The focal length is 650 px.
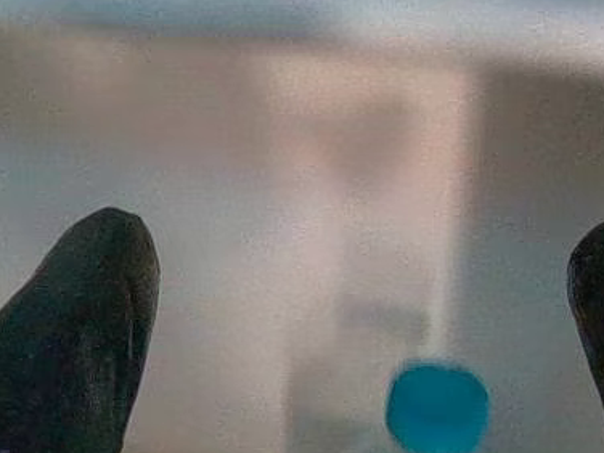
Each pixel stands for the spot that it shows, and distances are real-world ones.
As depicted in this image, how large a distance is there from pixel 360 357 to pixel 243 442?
0.249 feet

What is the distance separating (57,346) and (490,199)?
15.8 cm

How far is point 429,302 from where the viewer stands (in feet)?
0.73

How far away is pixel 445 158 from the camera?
20.0cm

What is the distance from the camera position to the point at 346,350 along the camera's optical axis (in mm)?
244

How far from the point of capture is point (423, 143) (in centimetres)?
20.0

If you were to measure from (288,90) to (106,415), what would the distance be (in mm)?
145

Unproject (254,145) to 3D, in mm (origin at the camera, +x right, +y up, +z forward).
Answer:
(-16, 27, 217)

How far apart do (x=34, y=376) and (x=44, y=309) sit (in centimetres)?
1.0

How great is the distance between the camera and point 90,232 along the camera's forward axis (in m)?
0.09

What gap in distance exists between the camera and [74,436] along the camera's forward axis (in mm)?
67

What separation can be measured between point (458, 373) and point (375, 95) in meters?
0.09

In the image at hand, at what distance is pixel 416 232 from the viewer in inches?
8.45

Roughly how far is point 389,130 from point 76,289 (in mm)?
142

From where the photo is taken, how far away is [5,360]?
0.07 m

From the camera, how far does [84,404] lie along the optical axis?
0.07 metres

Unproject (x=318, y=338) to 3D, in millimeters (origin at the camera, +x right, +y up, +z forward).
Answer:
(6, -42, 246)

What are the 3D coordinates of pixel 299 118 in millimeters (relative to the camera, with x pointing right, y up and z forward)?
(-1, 35, 208)
